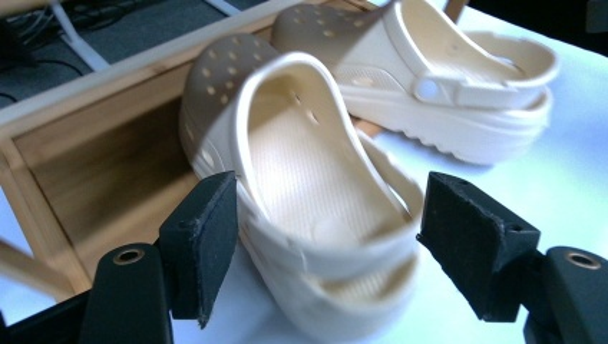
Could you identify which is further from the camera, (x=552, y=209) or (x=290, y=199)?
(x=552, y=209)

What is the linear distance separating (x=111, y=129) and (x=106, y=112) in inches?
0.97

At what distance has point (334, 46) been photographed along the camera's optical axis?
265mm

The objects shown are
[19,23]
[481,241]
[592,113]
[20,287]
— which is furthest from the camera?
[19,23]

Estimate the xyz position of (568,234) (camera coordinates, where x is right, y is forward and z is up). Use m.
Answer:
(0.215, 0.251, -0.050)

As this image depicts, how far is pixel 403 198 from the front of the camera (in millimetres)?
206

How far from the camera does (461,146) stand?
0.890ft

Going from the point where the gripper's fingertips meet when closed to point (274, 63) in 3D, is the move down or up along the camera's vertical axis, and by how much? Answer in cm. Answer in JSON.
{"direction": "up", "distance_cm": 7.2}

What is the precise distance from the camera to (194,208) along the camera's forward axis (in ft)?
0.249

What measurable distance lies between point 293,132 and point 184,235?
181mm

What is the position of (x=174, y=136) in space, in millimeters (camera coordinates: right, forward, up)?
(-117, 280, 32)

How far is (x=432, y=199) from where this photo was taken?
95 mm

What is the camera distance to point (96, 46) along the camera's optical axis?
1.604 meters

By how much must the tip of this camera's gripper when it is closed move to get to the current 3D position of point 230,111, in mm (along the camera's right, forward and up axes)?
(-55, 77, 45)

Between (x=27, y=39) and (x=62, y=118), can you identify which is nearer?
(x=62, y=118)

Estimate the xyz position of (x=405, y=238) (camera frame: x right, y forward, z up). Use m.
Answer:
(0.055, 0.168, -0.036)

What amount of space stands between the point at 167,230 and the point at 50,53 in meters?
2.008

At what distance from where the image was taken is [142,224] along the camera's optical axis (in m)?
0.229

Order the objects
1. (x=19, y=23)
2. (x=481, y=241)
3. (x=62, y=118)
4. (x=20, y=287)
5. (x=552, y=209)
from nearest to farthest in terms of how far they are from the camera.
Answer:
(x=481, y=241), (x=20, y=287), (x=552, y=209), (x=62, y=118), (x=19, y=23)

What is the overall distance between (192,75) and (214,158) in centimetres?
8.3

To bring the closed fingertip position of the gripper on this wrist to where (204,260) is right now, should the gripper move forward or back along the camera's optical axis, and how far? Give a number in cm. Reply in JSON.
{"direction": "back", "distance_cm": 4.2}

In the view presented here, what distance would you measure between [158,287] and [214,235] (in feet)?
0.074

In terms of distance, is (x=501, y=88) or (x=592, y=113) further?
(x=592, y=113)

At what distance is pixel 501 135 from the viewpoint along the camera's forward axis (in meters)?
0.254

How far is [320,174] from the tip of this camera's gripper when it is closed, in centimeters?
11.6

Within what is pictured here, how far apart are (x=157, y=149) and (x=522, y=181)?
0.327 m

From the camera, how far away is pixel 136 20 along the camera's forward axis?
176.2 cm
